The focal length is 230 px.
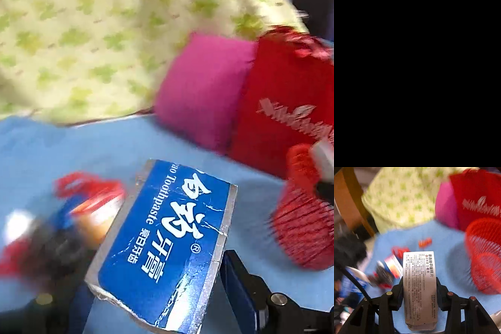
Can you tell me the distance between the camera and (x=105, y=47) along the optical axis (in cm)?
91.9

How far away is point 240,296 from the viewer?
0.256 feet

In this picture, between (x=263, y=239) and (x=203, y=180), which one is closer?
(x=203, y=180)

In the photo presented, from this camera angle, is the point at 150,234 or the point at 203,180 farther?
the point at 203,180

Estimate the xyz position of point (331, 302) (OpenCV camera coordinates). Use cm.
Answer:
(29.0, 22.1, 27.0)

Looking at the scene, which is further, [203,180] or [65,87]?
[65,87]

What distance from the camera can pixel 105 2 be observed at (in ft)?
2.710

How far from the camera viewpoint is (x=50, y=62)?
2.702ft

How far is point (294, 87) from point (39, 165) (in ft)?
2.018

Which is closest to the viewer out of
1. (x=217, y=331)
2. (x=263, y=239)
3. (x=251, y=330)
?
(x=251, y=330)

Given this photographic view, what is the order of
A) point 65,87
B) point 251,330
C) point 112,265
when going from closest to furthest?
point 251,330
point 112,265
point 65,87

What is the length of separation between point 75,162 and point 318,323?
0.571 metres

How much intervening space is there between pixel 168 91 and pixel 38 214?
0.532 metres

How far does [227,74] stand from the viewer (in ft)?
1.868

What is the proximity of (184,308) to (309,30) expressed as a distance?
973 millimetres

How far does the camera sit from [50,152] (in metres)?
0.582

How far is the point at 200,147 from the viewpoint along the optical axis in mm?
653

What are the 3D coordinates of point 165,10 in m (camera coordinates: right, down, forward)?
(0.001, -0.636, 0.774)

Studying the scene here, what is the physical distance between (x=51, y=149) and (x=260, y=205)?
56.1 cm

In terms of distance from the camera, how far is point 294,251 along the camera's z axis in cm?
31.9

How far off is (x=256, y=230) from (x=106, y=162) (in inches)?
14.67

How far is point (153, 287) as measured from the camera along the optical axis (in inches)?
3.25

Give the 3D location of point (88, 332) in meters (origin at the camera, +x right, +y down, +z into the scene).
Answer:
(-0.095, 0.197, 0.213)
